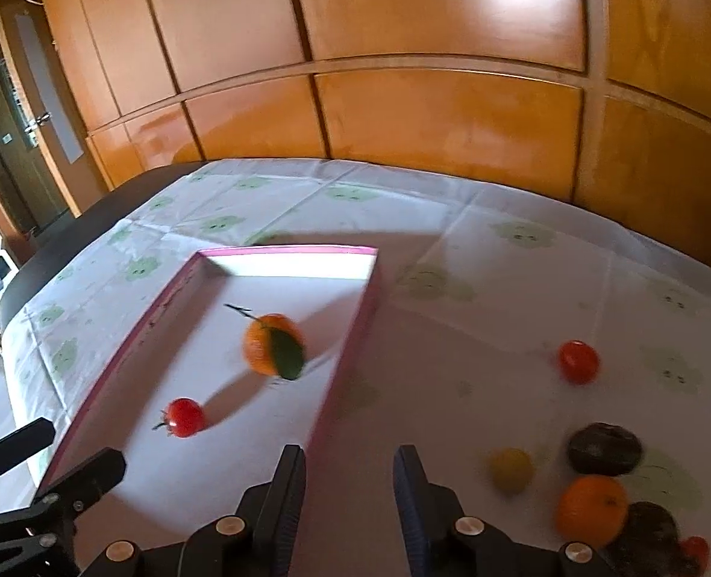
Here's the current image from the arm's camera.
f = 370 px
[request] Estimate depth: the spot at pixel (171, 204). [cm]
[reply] 56.3cm.
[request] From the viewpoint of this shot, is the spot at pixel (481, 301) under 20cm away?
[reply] No.
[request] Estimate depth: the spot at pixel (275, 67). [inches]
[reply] 20.1in.
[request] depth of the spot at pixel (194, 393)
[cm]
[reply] 24.2cm.
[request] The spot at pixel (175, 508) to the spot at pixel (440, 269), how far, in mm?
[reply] 270mm.
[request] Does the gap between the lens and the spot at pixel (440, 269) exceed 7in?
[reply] Yes.
